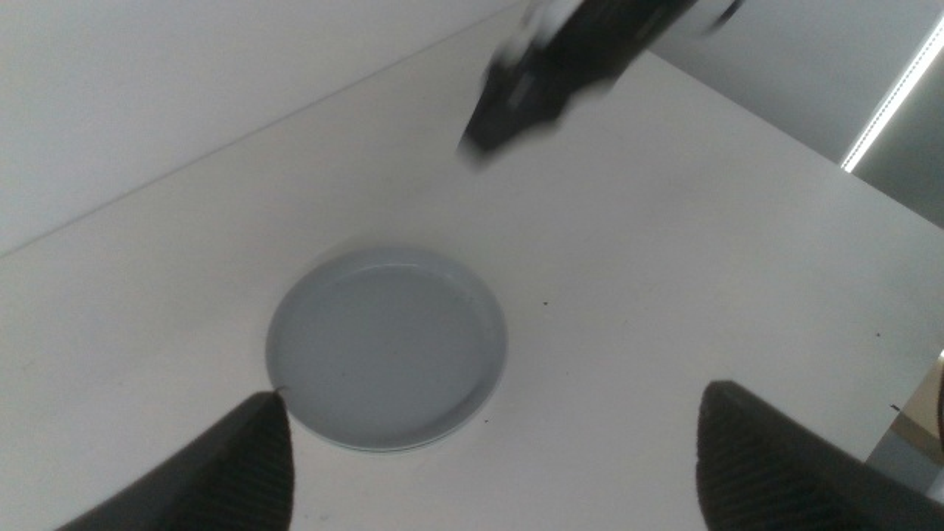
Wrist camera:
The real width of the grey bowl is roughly 18.9cm.
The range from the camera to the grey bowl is 54.5cm.
